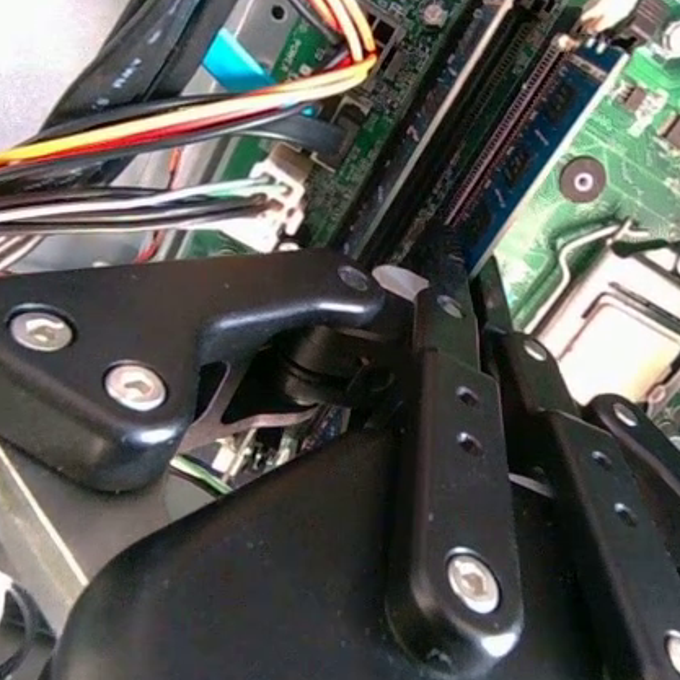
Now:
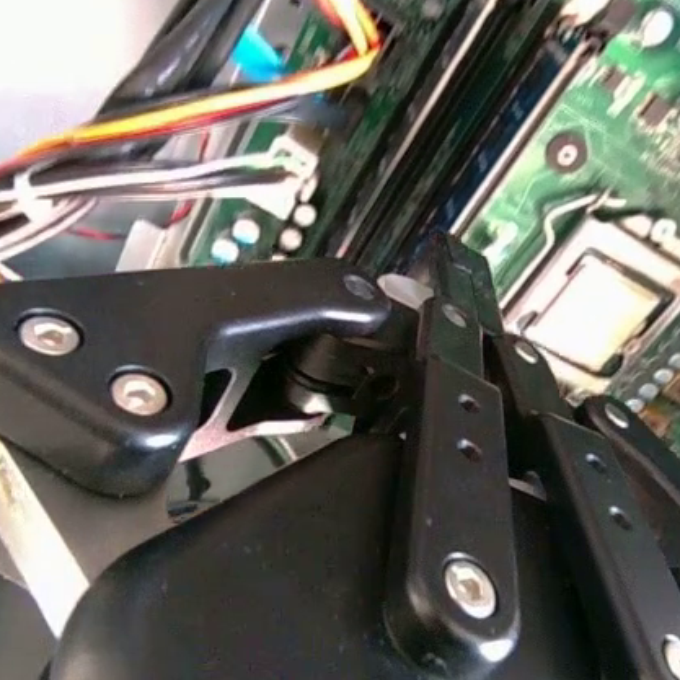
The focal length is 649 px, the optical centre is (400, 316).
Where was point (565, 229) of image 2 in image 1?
[581, 264]
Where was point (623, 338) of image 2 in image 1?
[647, 385]
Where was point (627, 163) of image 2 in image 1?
[648, 191]
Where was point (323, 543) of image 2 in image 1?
on the gripper
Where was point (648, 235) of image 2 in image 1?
[673, 270]
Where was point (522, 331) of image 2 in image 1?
hidden
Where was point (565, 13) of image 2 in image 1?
[587, 18]
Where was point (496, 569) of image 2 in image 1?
on the gripper
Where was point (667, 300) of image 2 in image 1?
out of view
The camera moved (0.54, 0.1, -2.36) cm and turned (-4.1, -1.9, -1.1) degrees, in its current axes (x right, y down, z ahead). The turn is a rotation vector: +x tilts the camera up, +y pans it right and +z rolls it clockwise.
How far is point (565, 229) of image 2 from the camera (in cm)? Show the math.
Same point in image 1: (581, 264)
Lens distortion: small
Corrected for the turn = (581, 264) rotated by (4.1, 1.9, 1.1) degrees = (607, 220)
Parallax in x = 607 - 565 = 42 px
Pixels from centre = 607 - 400 = 207 px
Depth = (focal length × move right - pixels from centre × move ahead) / parallax = (649 × 0.54 - 207 × (-2.36)) / 42 = (350.46 - (-488.52)) / 42 = 838.98 / 42 = 20.0 cm
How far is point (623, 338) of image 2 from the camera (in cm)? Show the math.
Same point in image 1: (647, 385)
Lens distortion: small
Corrected for the turn = (647, 385) rotated by (4.1, 1.9, 1.1) degrees = (670, 344)
Parallax in x = 670 - 623 = 47 px
Pixels from centre = 670 - 400 = 270 px
Depth = (focal length × move right - pixels from centre × move ahead) / parallax = (649 × 0.54 - 270 × (-2.36)) / 47 = (350.46 - (-637.2)) / 47 = 987.66 / 47 = 21.0 cm
